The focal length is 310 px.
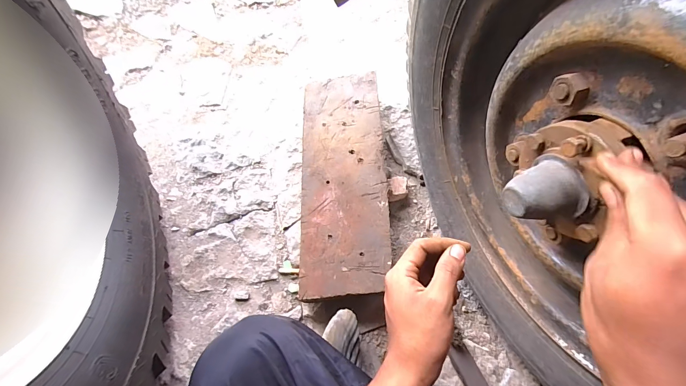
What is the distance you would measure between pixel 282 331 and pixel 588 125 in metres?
0.345

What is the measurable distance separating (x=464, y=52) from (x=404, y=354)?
14.02 inches

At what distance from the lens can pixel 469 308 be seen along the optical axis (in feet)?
1.940

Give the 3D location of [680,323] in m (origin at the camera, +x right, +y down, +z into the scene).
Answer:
(0.179, 0.069, 0.167)

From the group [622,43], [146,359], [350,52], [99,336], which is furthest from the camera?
[350,52]

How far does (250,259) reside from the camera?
24.02 inches

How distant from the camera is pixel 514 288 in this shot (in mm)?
458

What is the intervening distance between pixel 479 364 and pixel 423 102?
0.446 metres

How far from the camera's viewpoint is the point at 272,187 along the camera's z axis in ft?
2.222

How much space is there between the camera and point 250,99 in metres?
0.781

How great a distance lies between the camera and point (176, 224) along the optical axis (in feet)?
2.102

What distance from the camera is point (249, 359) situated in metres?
0.297

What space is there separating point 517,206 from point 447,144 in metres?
0.236

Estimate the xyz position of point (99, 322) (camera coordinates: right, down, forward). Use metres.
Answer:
(-0.289, 0.153, 0.372)

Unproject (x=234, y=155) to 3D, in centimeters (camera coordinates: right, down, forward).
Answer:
(-24.1, -8.3, 70.0)

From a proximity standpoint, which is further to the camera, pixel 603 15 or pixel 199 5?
pixel 199 5

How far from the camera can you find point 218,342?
1.052ft

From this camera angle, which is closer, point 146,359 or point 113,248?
point 146,359

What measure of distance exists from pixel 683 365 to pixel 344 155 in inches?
19.74

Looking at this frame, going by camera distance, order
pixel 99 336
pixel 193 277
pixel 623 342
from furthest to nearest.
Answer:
pixel 193 277
pixel 99 336
pixel 623 342

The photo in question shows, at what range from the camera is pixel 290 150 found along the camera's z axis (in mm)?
708

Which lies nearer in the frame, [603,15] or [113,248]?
[603,15]

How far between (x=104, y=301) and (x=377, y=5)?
3.260ft
